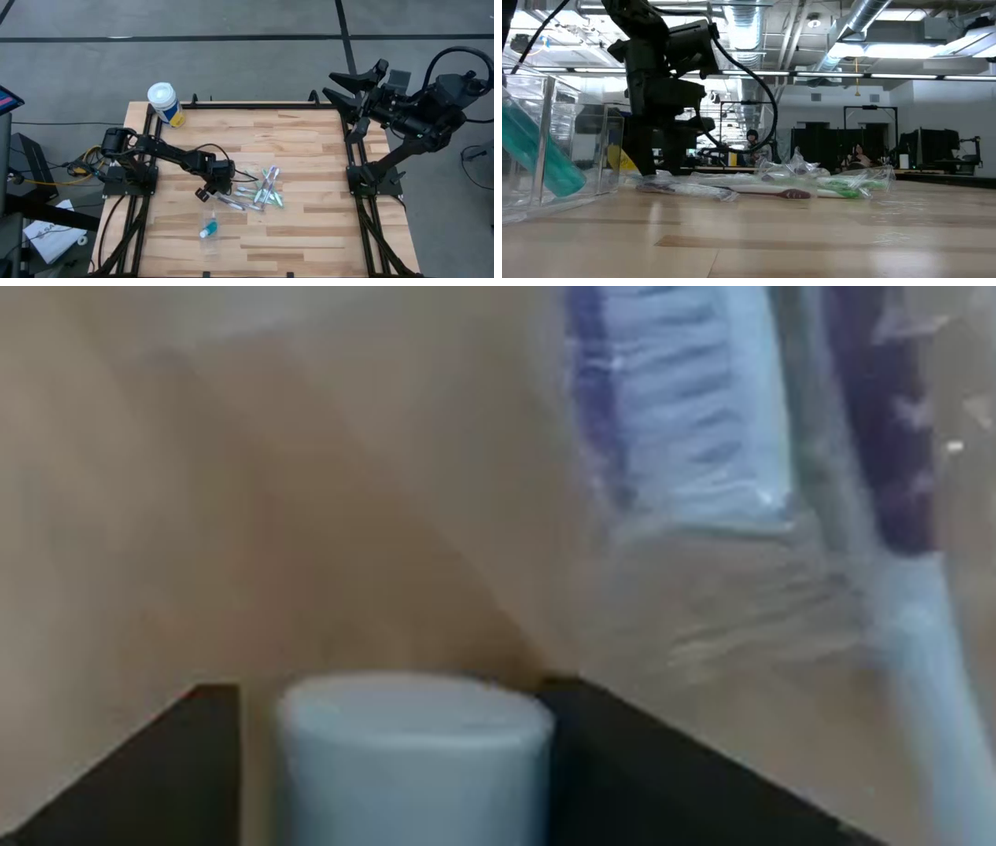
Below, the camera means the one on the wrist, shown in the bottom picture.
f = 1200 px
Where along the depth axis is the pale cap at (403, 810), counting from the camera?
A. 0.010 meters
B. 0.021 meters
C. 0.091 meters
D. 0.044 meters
C
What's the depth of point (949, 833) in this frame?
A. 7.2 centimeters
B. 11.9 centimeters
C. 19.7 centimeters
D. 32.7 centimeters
B
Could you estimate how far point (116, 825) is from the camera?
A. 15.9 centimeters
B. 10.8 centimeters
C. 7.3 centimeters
C
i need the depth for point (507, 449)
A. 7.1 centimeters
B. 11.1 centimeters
B
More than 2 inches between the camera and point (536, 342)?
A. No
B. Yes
B
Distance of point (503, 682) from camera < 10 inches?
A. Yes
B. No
A
